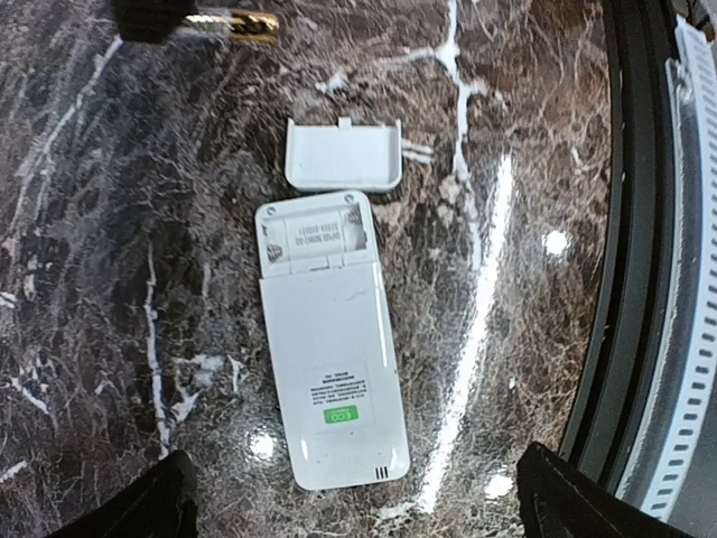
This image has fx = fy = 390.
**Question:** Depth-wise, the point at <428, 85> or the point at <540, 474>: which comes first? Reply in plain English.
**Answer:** The point at <540, 474> is in front.

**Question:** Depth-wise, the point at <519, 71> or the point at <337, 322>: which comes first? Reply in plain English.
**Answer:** The point at <337, 322> is in front.

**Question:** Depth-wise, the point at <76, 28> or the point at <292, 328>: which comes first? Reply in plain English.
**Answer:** The point at <292, 328> is in front.

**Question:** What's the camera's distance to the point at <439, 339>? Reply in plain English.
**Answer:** About 18.1 centimeters from the camera.

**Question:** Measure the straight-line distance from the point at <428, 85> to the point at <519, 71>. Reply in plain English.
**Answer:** Approximately 6.0 centimeters.

